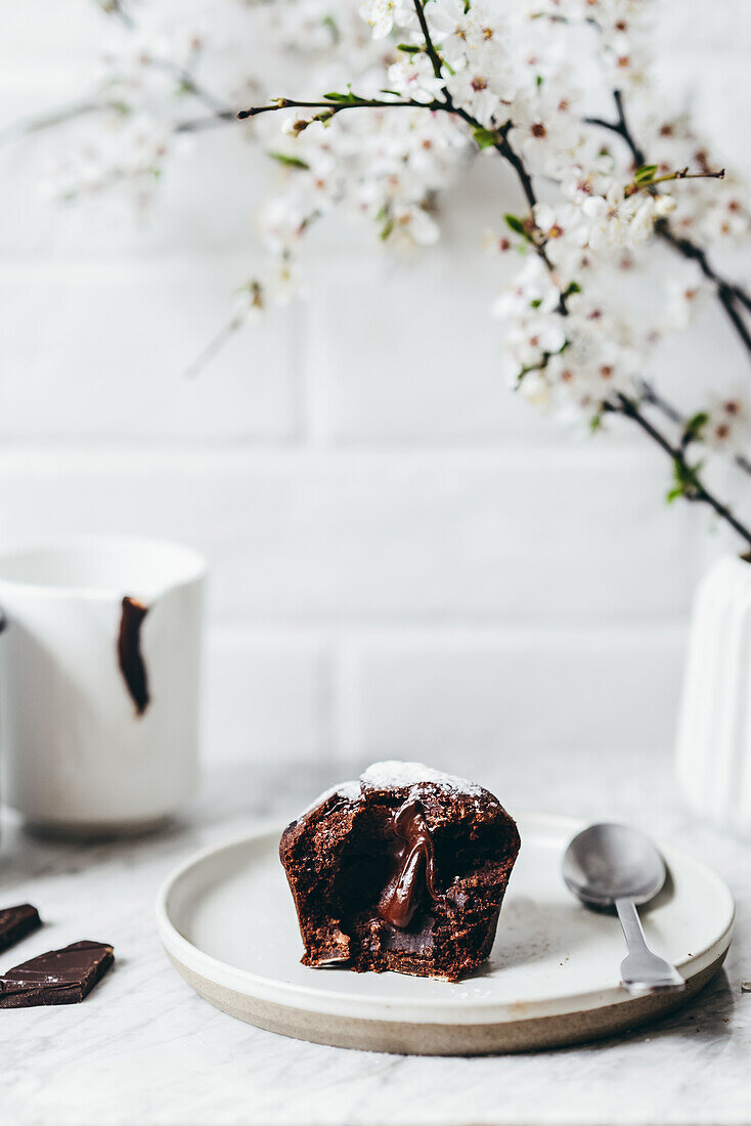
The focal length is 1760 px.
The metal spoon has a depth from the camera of 22.1 in.
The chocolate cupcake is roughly 2.7 in across.
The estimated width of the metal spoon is 1.0 in.
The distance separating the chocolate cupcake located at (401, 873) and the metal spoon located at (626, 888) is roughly 3.3 in.
